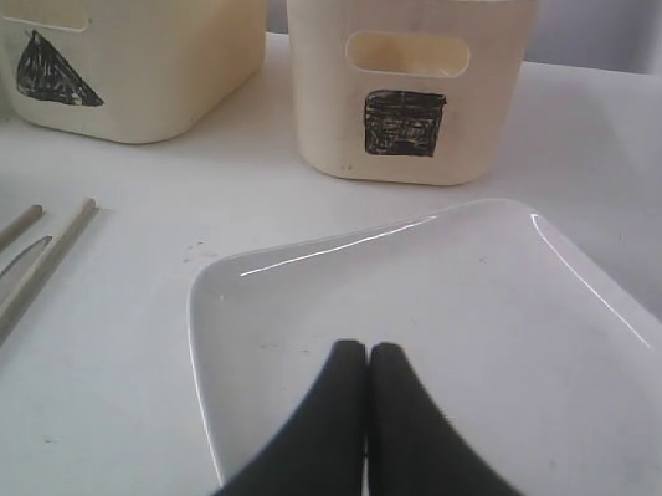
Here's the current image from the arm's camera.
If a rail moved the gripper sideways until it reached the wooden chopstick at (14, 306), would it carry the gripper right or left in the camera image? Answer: Left
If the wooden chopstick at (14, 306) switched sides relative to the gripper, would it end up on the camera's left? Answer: No
